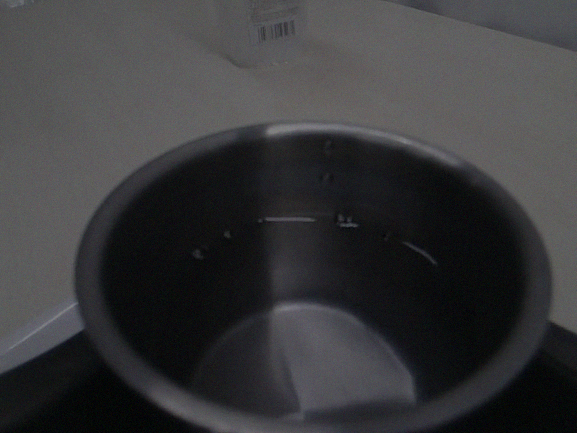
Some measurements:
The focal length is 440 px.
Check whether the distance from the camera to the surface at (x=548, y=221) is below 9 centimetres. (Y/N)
N

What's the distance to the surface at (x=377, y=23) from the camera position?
41.7 centimetres

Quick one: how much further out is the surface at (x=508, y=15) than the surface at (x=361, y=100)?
8.0 centimetres

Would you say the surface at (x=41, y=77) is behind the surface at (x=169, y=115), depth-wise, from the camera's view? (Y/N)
Y

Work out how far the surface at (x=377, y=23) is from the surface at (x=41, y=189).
32.0 centimetres

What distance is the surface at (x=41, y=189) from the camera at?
24.3 centimetres

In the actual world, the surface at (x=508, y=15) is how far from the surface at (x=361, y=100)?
18.1 centimetres

